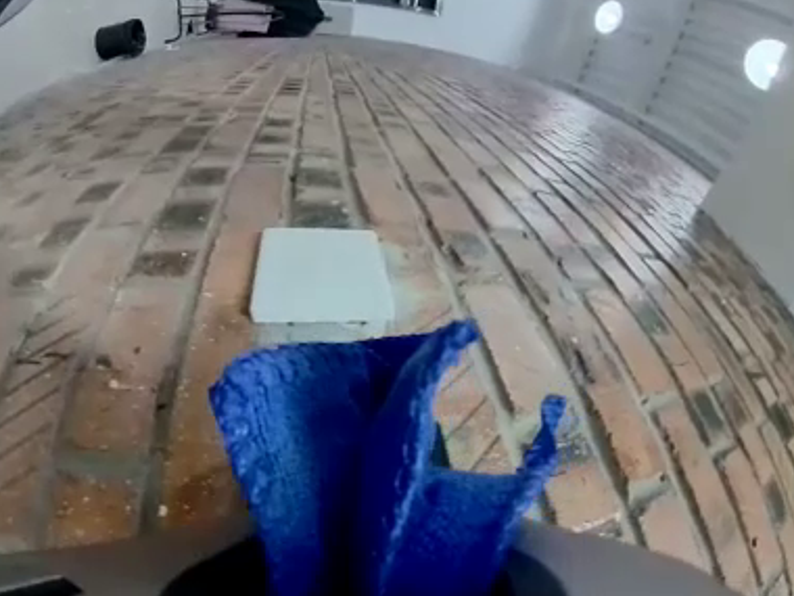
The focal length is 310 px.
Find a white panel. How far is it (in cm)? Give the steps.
Location: (324, 279)
Opposite edges: (251, 285), (391, 285)
Size in pixels = 391 − 251 = 140 px
Physical size ≈ 9.1 cm
Distance from the camera = focal length × physical size / size in pixels = 310 × 9.1 / 140 = 20.1 cm
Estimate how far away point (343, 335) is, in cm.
18.5
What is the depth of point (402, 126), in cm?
46.5
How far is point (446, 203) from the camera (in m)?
0.310
